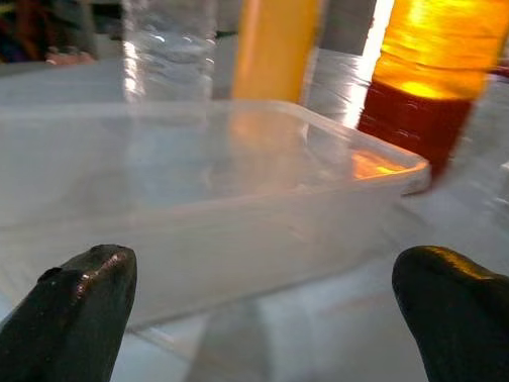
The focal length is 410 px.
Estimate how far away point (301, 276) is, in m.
0.178
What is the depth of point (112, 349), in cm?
8.7
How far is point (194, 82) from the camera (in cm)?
29.6
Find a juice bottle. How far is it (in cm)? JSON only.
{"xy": [441, 45], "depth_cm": 21.2}
